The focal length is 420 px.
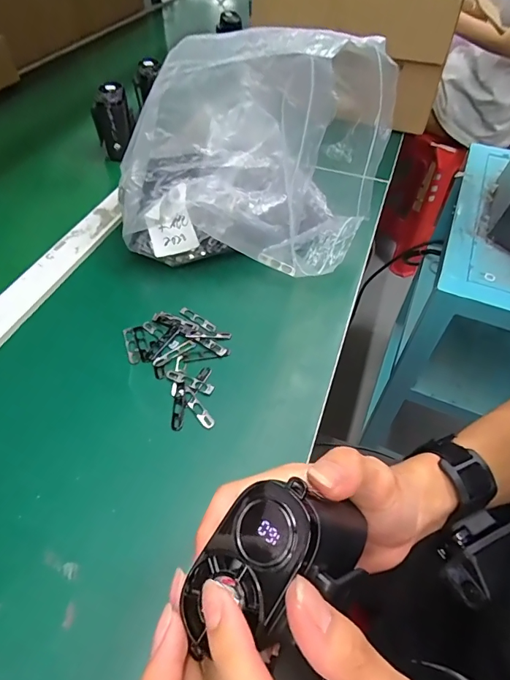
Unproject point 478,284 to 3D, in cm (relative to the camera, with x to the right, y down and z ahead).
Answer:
(32.5, -8.0, 60.2)

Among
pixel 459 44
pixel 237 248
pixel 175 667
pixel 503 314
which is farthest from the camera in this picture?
pixel 459 44

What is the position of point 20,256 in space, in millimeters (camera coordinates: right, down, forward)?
(-576, -205, 1019)

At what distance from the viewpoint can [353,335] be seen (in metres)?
1.338

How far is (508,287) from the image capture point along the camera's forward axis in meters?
0.600

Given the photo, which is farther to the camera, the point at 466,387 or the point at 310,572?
the point at 466,387

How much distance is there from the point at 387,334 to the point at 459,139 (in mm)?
641

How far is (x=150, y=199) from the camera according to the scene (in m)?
0.412

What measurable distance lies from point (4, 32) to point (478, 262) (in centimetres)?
107.3

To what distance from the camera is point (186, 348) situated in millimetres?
389

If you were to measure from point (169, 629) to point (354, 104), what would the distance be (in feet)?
1.605

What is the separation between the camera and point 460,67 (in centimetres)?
123.7

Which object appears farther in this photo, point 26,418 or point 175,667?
point 26,418

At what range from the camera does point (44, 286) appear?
0.434 meters

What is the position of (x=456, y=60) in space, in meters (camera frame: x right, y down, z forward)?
(0.630, -0.875, 1.301)

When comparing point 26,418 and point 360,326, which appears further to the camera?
point 360,326

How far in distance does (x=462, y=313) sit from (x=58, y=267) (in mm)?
542

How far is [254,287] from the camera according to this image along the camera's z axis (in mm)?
454

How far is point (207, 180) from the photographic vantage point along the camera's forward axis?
39.9 centimetres

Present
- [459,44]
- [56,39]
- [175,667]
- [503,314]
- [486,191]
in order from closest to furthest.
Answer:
[175,667]
[503,314]
[486,191]
[56,39]
[459,44]

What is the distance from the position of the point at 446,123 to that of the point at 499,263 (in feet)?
2.797

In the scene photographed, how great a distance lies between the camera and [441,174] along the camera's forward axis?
131.5 cm

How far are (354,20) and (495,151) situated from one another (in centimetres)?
41.7
